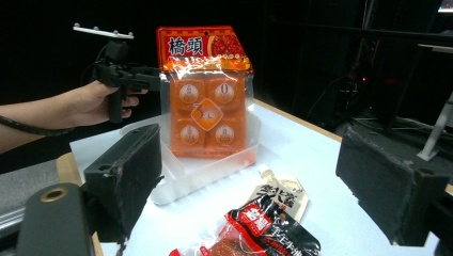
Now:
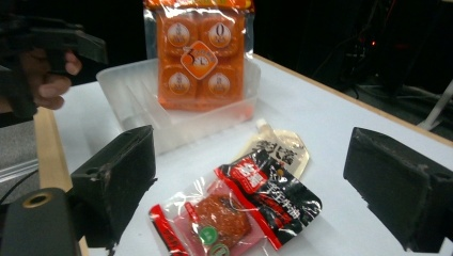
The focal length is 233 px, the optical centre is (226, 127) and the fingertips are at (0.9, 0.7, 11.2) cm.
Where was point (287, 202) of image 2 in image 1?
[290, 244]
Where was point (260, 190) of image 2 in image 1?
[265, 233]
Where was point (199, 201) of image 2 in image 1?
[212, 244]
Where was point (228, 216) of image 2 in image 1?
out of view
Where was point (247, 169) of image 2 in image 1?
[253, 213]
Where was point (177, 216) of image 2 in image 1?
out of view
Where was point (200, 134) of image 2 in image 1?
[209, 180]
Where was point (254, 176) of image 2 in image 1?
[260, 220]
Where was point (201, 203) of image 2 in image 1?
[214, 246]
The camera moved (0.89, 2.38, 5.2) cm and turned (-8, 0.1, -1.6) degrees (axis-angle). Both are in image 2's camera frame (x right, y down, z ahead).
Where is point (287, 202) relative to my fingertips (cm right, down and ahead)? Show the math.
Same point in image 1: (290, 244)
Lens distortion: small
Without the rotation = (290, 244) rotated by (8, -0.1, 1.6) degrees = (283, 207)
Disparity in y = 207 − 202 = 5 px, too small to triangulate
Depth by eye ≈ 24.7 cm
Right of the camera = (x − centre x) × depth / focal length = (287 − 226) × 24.7 / 233 = 6.5 cm
Down from the camera = (y − centre y) × depth / focal length = (202 − 127) × 24.7 / 233 = 8.0 cm
From the fingertips = (right, down, depth) − fingertips = (6.5, 8.0, 24.7) − (0.9, 0.7, 11.2) = (5.6, 7.3, 13.5) cm
Between the fingers? no
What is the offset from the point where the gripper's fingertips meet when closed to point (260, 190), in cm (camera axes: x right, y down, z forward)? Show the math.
Same point in image 1: (265, 233)
Lens distortion: small
Without the rotation = (265, 233) rotated by (8, -0.1, 1.6) degrees = (260, 197)
Disparity in y = 197 − 190 = 7 px, too small to triangulate
Depth by eye ≈ 26.2 cm
Right of the camera = (x − centre x) × depth / focal length = (260 − 226) × 26.2 / 233 = 3.8 cm
Down from the camera = (y − centre y) × depth / focal length = (190 − 127) × 26.2 / 233 = 7.1 cm
From the fingertips = (right, down, depth) − fingertips = (3.8, 7.1, 26.2) − (0.9, 0.7, 11.2) = (2.9, 6.4, 15.0) cm
Between the fingers? no
